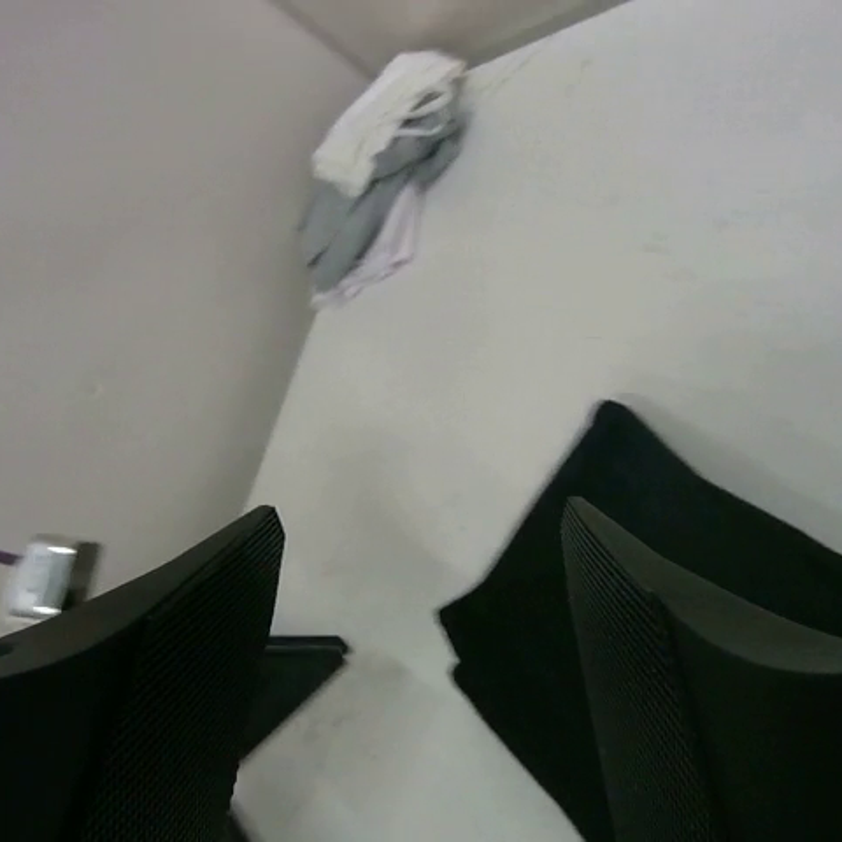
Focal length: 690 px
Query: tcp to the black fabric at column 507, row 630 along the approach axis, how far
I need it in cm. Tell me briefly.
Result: 8.9 centimeters or so.
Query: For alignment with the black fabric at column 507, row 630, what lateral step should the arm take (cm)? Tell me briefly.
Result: 4.4 centimeters to the right or so.
